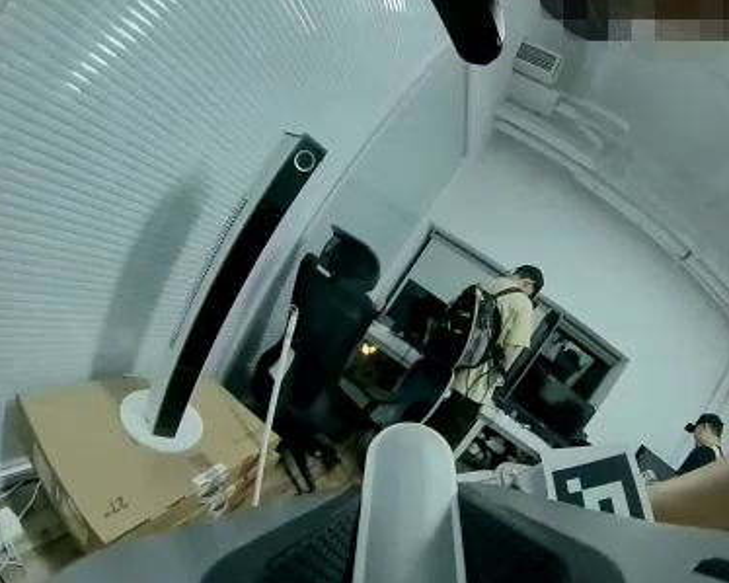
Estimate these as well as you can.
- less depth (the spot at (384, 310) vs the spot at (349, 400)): The spot at (349, 400).
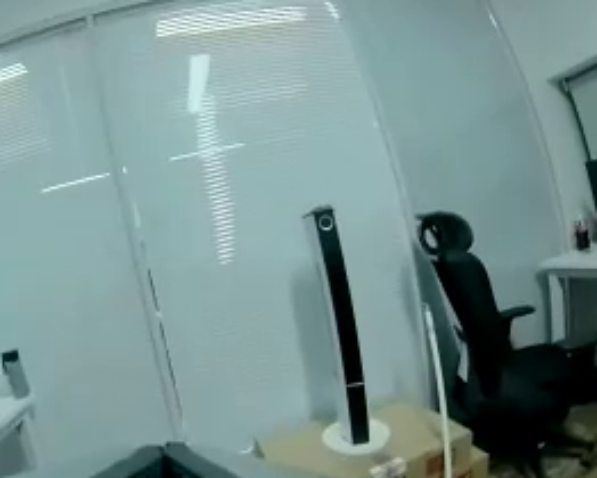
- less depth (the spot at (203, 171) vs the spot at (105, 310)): The spot at (105, 310).
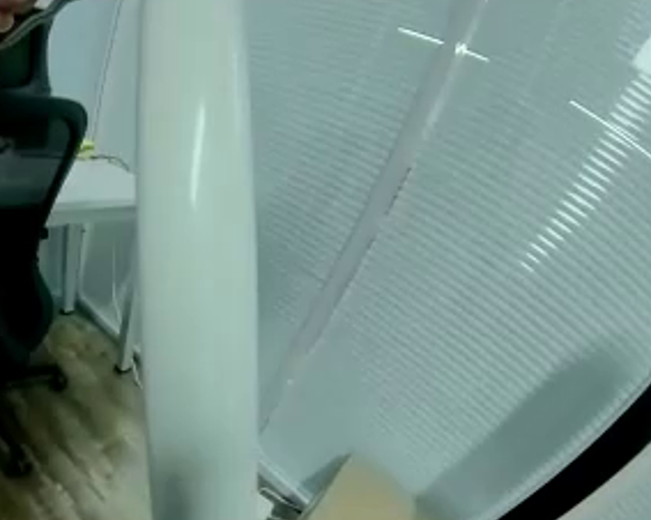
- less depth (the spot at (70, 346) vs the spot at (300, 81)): The spot at (300, 81).
